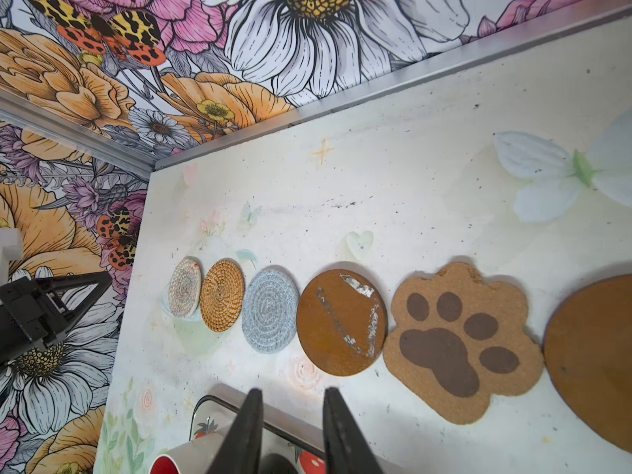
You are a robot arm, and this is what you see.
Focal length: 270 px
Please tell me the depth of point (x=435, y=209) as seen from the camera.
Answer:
roughly 11.1in
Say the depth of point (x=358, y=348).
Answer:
roughly 11.0in
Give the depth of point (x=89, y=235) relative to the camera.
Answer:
roughly 23.4in
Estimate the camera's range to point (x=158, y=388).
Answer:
roughly 18.2in
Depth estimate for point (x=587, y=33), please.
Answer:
roughly 10.0in
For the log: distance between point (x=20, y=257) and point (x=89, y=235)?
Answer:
roughly 13.7in
